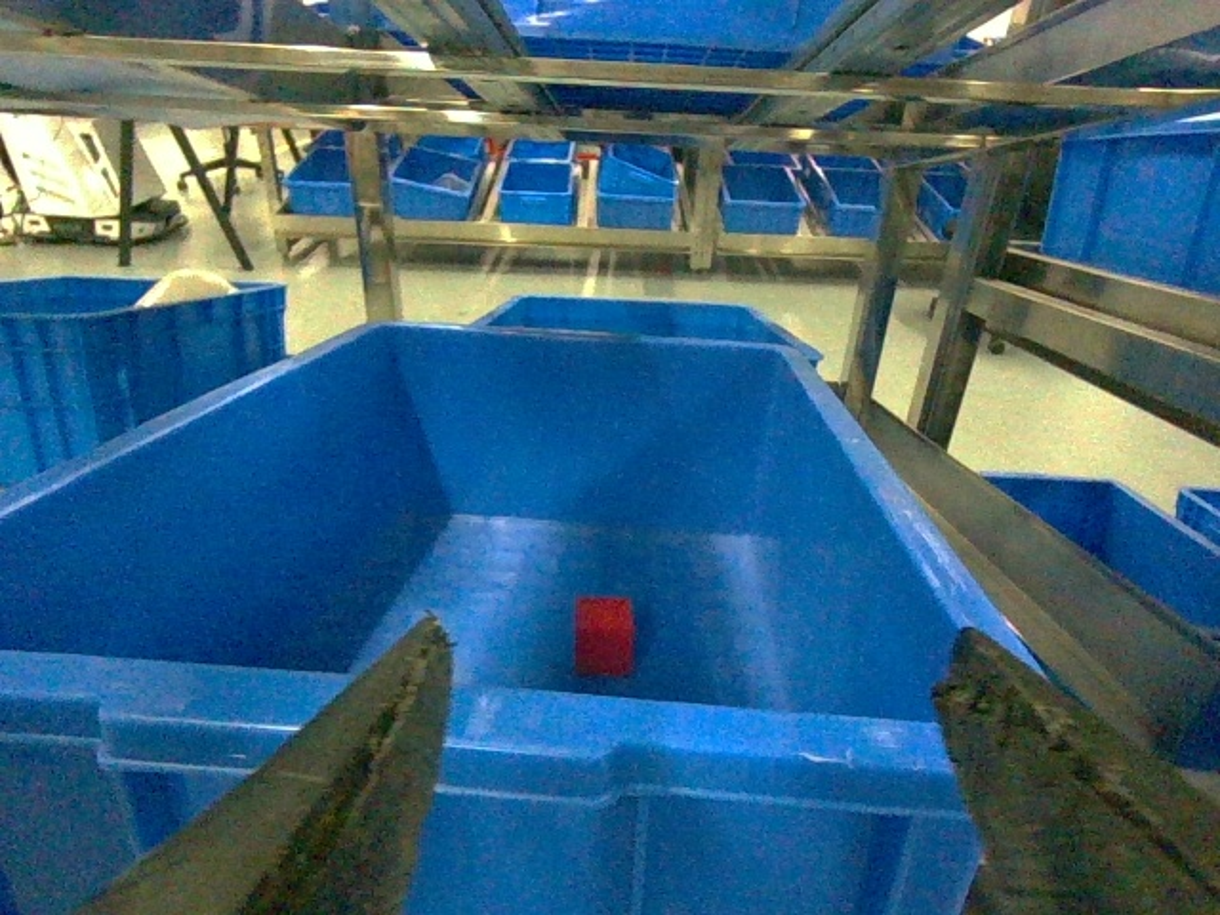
To pick up the red block, how wide is it across? Use centimetres. roughly 3.5 centimetres
Based on this photo, what's the distance between the large blue bin located at (90, 363) and the red block located at (603, 618)? Use centimetres. roughly 54.0 centimetres
Compare the depth of the large blue bin located at (90, 363) and the red block. Which is farther? the large blue bin
